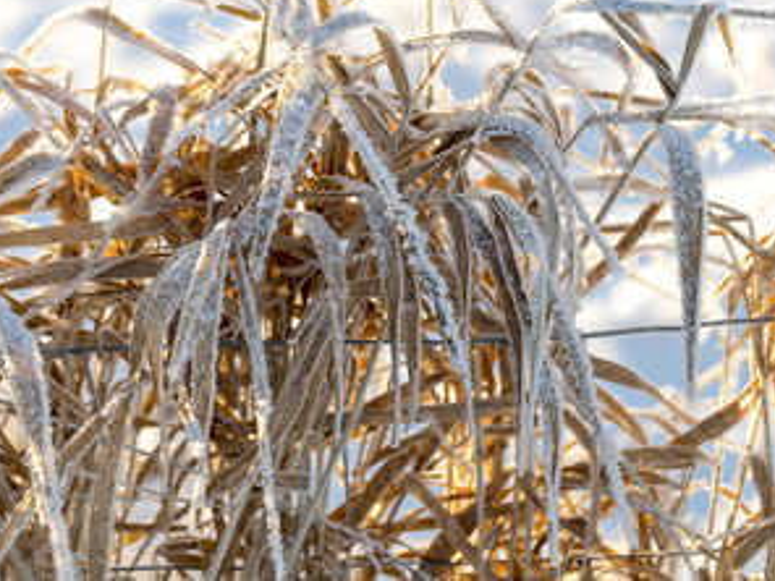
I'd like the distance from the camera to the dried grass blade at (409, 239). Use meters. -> 1.40 m
